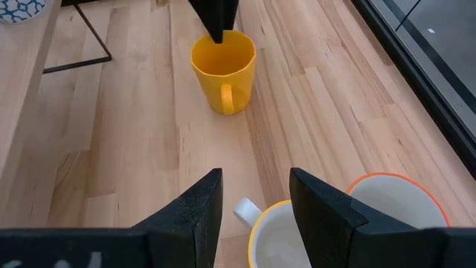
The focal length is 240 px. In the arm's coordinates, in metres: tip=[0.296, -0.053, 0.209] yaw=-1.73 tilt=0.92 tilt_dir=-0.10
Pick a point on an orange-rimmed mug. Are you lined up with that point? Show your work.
Orange-rimmed mug: at (387, 190)
Going straight down, the gripper lands at: (258, 228)
Error right in the image ≈ 0.126 m
Error up in the image ≈ 0.035 m
Image right, in the arm's axes = (cos(yaw), sin(yaw)) = (cos(-1.73), sin(-1.73)) = (-0.159, -0.987)
Image up, in the arm's axes = (-sin(yaw), cos(yaw)) = (0.987, -0.159)
Move = error right × image right + error up × image up = 0.126 × (-0.159, -0.987) + 0.035 × (0.987, -0.159) = (0.015, -0.130) m
New position = tip + move = (0.296, -0.053) + (0.015, -0.130) = (0.311, -0.183) m
Length of the move = √(0.015² + (-0.130)²) = 0.131 m
Lined up (within 0.02 m)? 0.131 ≥ 0.02, so no
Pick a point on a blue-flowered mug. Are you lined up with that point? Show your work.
Blue-flowered mug: at (13, 13)
Going straight down, the gripper lands at: (258, 228)
Error right in the image ≈ -0.288 m
Error up in the image ≈ 0.238 m
Image right, in the arm's axes = (cos(yaw), sin(yaw)) = (cos(-1.73), sin(-1.73)) = (-0.159, -0.987)
Image up, in the arm's axes = (-sin(yaw), cos(yaw)) = (0.987, -0.159)
Move = error right × image right + error up × image up = -0.288 × (-0.159, -0.987) + 0.238 × (0.987, -0.159) = (0.281, 0.246) m
New position = tip + move = (0.296, -0.053) + (0.281, 0.246) = (0.577, 0.193) m
Length of the move = √(0.281² + 0.246²) = 0.373 m
Lined up (within 0.02 m)? 0.373 ≥ 0.02, so no
